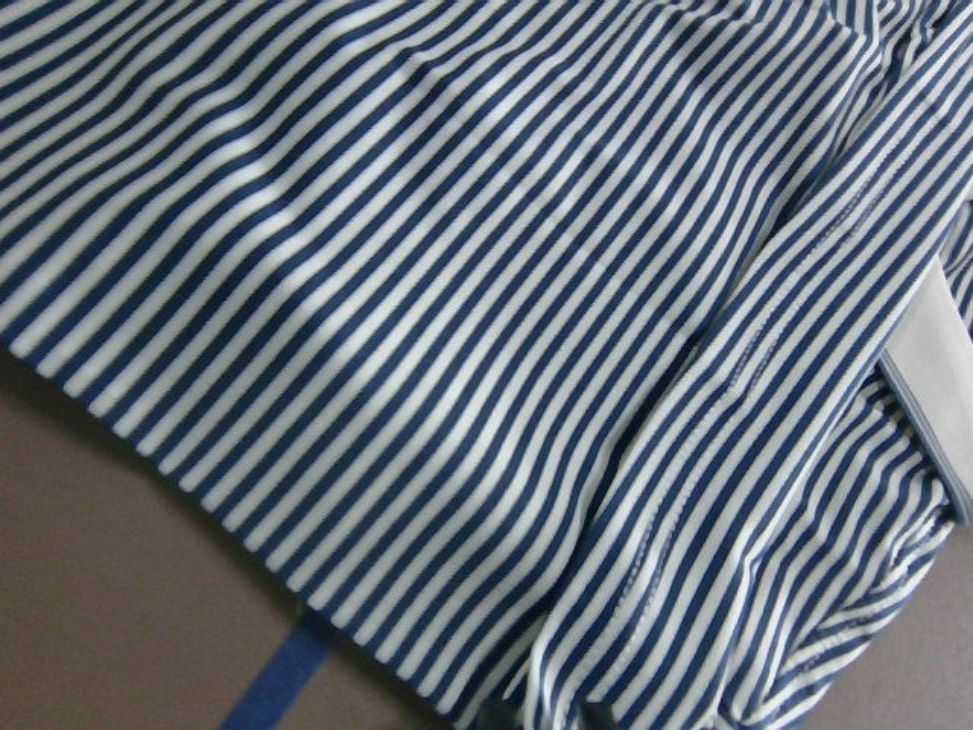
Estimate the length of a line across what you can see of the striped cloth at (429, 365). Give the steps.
True size ≈ 24.0 cm
Edge pixels: (32, 365), (873, 365)
Size in the image = 873 - 32 = 841 px
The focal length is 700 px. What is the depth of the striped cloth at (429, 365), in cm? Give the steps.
Depth = focal length · true size / size in the image = 700 · 24.0 / 841 = 20.0 cm
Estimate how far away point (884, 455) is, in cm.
23.1
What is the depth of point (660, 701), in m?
0.185
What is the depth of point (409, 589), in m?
0.176
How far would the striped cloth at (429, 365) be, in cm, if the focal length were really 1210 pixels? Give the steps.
Depth = focal length · true size / size in the image = 1210 · 24.0 / 841 = 34.5 cm
